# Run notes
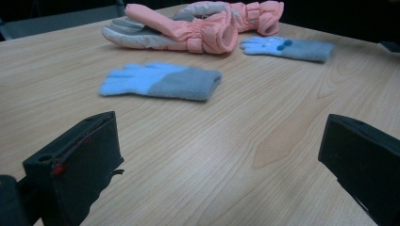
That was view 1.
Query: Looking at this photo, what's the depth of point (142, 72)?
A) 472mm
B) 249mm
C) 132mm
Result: B
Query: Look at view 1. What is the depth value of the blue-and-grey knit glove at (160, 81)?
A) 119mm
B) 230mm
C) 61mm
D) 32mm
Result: B
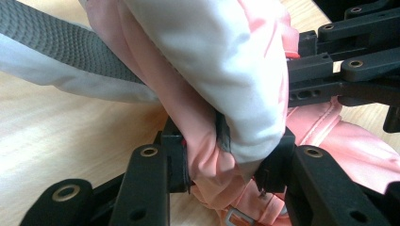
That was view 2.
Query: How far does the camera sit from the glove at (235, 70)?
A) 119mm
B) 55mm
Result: B
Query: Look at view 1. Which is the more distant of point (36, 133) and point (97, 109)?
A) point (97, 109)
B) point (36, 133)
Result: A
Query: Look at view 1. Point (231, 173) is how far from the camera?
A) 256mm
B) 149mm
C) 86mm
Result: B
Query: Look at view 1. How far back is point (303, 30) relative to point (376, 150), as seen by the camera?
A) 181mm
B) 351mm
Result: B
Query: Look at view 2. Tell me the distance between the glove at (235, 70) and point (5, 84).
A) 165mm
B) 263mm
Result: A
